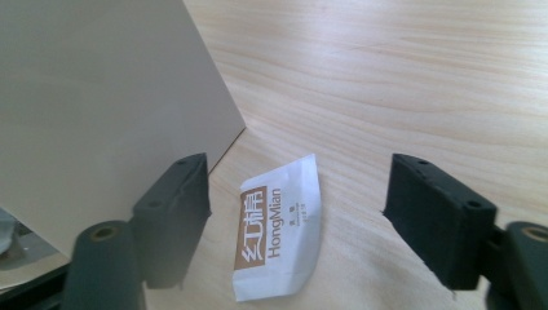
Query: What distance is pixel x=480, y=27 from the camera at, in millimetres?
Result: 195 millimetres
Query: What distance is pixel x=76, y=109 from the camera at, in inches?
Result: 4.1 inches
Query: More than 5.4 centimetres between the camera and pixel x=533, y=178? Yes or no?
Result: yes
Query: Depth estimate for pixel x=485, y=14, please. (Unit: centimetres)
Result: 20.1 centimetres
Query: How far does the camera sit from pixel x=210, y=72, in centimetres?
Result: 15.4 centimetres
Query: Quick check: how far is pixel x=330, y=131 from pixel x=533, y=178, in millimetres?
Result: 102 millimetres
